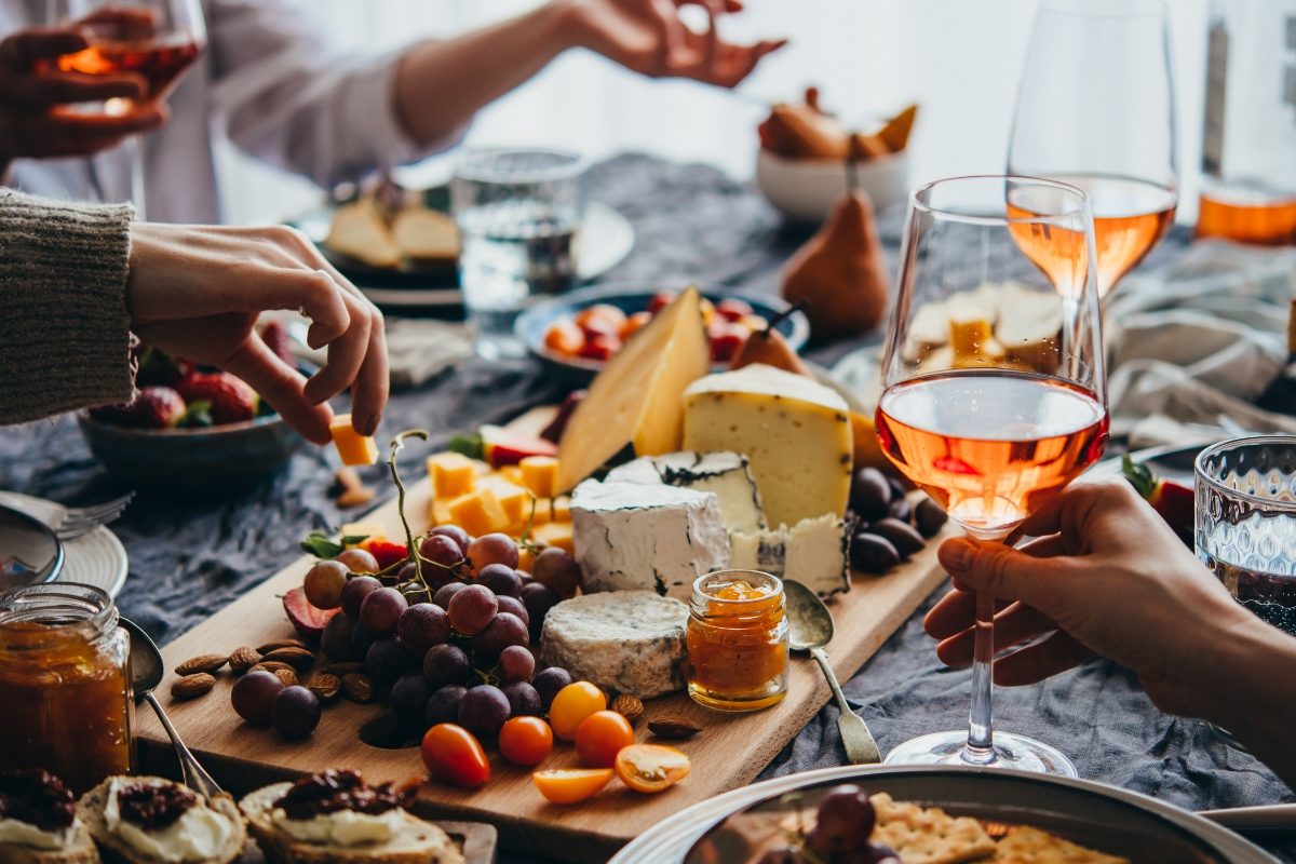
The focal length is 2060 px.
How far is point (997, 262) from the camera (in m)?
0.73
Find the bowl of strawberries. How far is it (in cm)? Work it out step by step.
Location: (190, 427)
Edges: (82, 432), (286, 423)
Size in the image = √((286 - 82)² + (432 - 423)²) = 204 px
Physical size ≈ 10.1 cm
Distance from the camera = focal length · physical size / size in the image = 2060 · 10.1 / 204 = 102.0 cm
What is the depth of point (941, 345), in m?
0.74
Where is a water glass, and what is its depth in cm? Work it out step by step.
Location: (514, 234)
Edges: (491, 356), (530, 149)
Size in the image = √((530 - 491)² + (356 - 149)²) = 211 px
Physical size ≈ 12.5 cm
Distance from the camera = focal length · physical size / size in the image = 2060 · 12.5 / 211 = 122.0 cm
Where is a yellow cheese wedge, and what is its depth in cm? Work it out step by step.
Location: (637, 394)
Edges: (563, 489), (700, 296)
Size in the image = √((700 - 563)² + (489 - 296)²) = 237 px
Physical size ≈ 11.7 cm
Distance from the camera = focal length · physical size / size in the image = 2060 · 11.7 / 237 = 101.7 cm
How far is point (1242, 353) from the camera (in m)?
1.10
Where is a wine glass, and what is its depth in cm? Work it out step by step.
Location: (996, 389)
Edges: (980, 761), (1000, 176)
Size in the image = √((1000 - 980)² + (761 - 176)²) = 585 px
Physical size ≈ 21.1 cm
Distance from the camera = focal length · physical size / size in the image = 2060 · 21.1 / 585 = 74.3 cm
